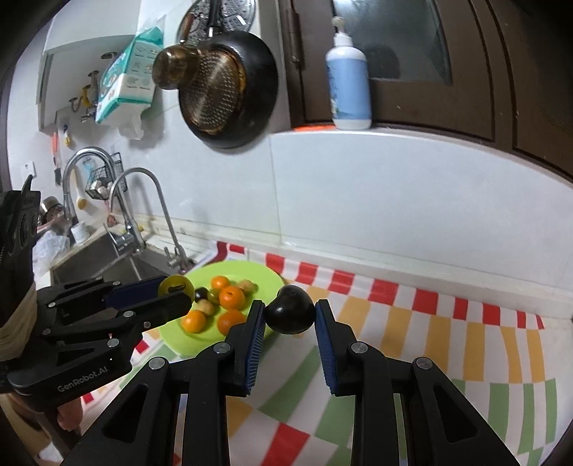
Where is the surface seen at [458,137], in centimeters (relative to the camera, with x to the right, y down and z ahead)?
(25.9, -16.7, 23.3)

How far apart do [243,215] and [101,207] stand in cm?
96.0

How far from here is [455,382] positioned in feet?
0.57

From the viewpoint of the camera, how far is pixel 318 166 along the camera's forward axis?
0.31m

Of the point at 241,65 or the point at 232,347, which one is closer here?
the point at 232,347

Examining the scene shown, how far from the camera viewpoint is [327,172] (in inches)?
12.22

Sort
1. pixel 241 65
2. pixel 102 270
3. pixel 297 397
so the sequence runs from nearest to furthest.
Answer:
pixel 297 397 → pixel 241 65 → pixel 102 270

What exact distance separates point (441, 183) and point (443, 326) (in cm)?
20.4

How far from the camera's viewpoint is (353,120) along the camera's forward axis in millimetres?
262

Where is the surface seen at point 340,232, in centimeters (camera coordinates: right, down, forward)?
(8.1, -2.3, 35.2)

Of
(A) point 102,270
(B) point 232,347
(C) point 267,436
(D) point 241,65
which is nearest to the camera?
(B) point 232,347

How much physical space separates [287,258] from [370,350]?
0.34 metres

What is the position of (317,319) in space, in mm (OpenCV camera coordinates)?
(15, 38, 110)

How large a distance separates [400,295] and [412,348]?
0.317ft

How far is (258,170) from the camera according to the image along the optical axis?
14.33 inches

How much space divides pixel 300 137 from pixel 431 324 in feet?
1.11

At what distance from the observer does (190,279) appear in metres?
0.39

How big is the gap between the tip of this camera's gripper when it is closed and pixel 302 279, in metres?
0.26

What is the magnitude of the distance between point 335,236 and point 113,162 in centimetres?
62.8

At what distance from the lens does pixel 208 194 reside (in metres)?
0.45

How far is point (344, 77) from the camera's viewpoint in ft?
0.75

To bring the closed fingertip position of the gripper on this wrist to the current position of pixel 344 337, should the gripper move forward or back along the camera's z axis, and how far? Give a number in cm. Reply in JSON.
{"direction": "back", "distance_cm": 4.3}

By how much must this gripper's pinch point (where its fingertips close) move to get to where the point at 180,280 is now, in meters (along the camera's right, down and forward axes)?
(-0.082, -0.012, 0.019)

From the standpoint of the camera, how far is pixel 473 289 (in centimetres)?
25.9

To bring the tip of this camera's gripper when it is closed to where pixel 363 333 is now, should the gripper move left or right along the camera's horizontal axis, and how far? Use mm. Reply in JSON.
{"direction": "right", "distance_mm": 99}

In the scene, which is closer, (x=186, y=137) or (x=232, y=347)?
(x=232, y=347)
